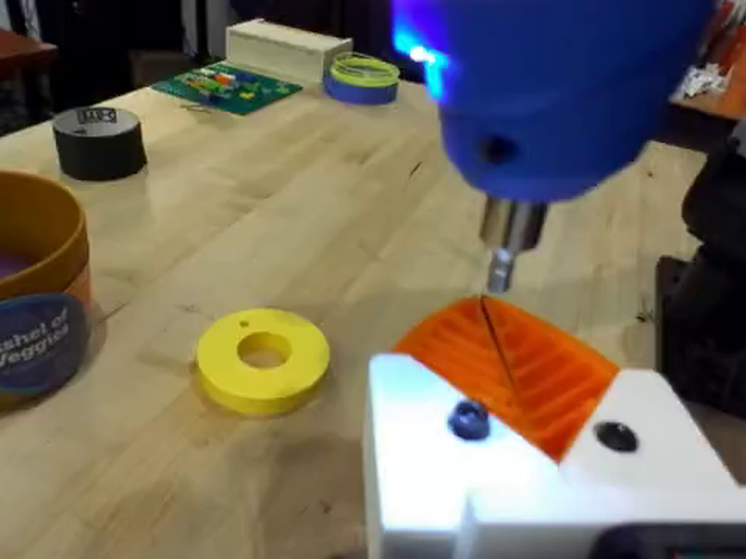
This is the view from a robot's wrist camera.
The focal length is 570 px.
How much is the width of the black tape roll?
0.084 m.

